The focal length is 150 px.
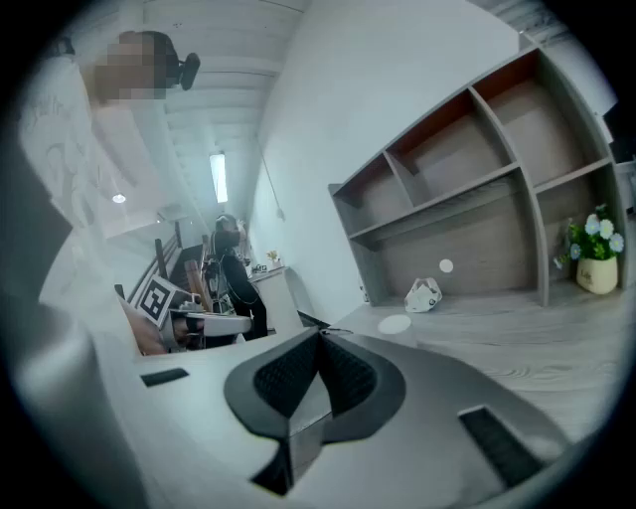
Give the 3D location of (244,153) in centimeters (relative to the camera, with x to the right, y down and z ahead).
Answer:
(-117.5, -157.3, 201.1)

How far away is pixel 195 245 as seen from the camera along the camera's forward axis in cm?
358.1

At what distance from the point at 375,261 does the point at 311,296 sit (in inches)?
40.30

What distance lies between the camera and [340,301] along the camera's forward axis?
44.53 inches

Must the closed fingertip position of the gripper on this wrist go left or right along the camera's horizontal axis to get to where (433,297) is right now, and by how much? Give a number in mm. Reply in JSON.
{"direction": "right", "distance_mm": 408}

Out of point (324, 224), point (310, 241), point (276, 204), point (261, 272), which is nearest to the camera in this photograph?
point (324, 224)

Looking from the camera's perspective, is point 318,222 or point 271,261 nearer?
point 318,222

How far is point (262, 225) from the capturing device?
7.752 feet

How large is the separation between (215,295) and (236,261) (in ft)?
1.37

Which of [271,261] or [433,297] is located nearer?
[433,297]

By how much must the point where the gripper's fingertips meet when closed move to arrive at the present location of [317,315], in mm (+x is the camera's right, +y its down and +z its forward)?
(-1, 658, 1472)

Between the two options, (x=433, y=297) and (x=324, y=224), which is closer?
(x=433, y=297)

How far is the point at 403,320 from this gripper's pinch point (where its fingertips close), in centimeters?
31.5

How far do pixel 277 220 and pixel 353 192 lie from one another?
49.71 inches

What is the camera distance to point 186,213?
2.62m

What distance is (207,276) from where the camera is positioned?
130.2cm

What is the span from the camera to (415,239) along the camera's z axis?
20.74 inches

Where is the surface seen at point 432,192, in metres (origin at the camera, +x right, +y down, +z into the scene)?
(0.399, -0.206, 0.427)

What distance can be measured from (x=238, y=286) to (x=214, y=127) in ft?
6.67

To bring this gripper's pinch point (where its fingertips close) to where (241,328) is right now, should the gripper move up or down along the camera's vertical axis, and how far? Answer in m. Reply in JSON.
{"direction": "down", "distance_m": 0.061}

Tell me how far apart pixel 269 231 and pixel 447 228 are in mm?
2085

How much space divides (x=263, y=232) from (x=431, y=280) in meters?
2.40

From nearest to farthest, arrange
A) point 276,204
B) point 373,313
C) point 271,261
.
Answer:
point 373,313 → point 276,204 → point 271,261

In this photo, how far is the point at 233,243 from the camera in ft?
4.45

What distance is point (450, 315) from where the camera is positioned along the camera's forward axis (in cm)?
34.5

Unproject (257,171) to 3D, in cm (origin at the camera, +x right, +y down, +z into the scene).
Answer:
(-89.6, -119.0, 198.1)

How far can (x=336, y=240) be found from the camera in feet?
3.23
